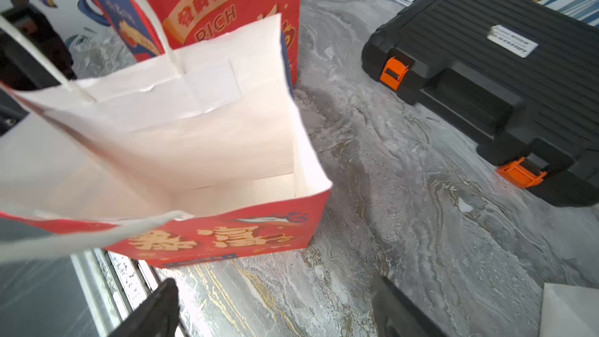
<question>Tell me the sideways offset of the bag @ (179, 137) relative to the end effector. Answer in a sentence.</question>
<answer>I need to move sideways to line up with the bag @ (179, 137), and the move is 10.1 centimeters to the left.</answer>
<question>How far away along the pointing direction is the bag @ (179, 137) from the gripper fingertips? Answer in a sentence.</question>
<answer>In the gripper's forward direction, the gap from the tips to the bag @ (179, 137) measures 16.1 centimeters.</answer>
